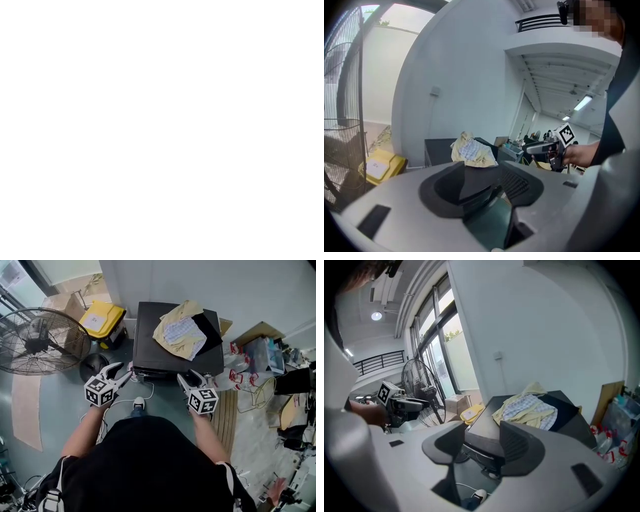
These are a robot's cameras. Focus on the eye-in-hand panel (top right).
1. Is the distance from the camera to the machine seen at x=436, y=150 greater than the distance to the spot at pixel x=536, y=84?
No.
2. closer one? the spot at pixel x=537, y=98 / the spot at pixel x=506, y=72
Reply in plain English.
Looking at the spot at pixel x=537, y=98 and the spot at pixel x=506, y=72, what sits nearer the lens is the spot at pixel x=506, y=72.
3. Find the depth of the spot at pixel x=509, y=127. Answer in feet. Reply in plain English.
The camera is separated from the spot at pixel x=509, y=127 by 6.6 feet.
